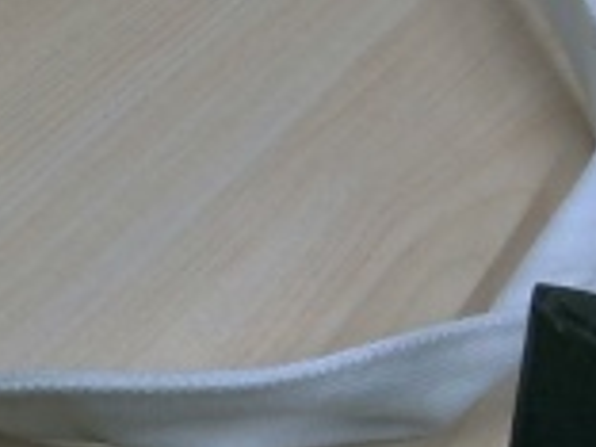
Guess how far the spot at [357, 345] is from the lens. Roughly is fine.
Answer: 15 cm
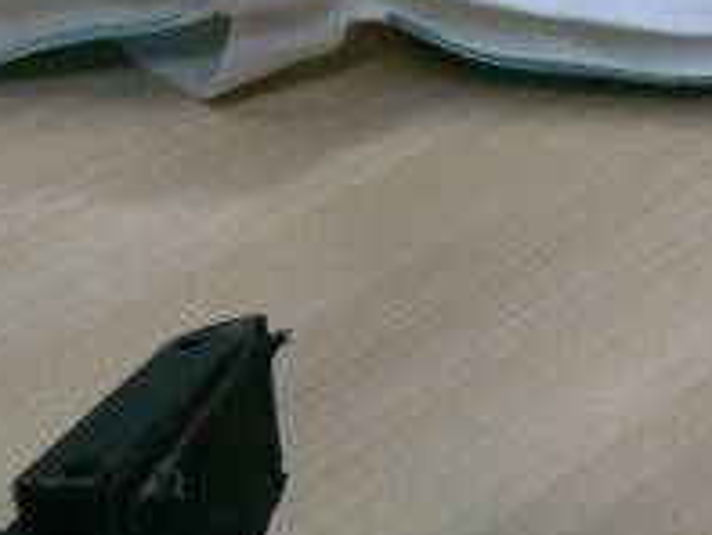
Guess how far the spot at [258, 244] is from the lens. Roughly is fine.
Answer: 18 cm
